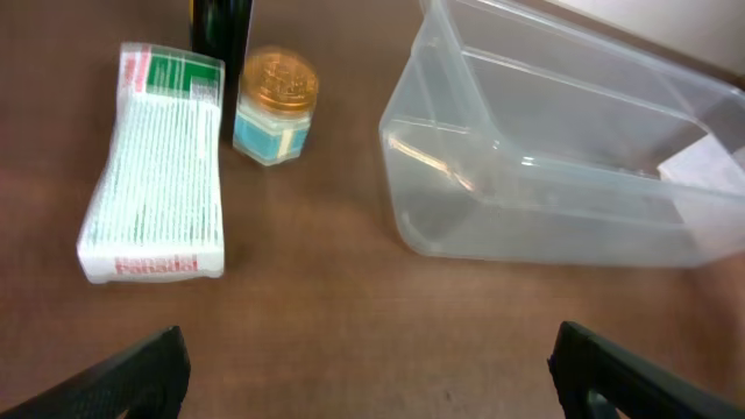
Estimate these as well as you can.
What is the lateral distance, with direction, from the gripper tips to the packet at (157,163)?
left by 0.09 metres

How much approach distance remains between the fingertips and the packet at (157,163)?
0.08 metres

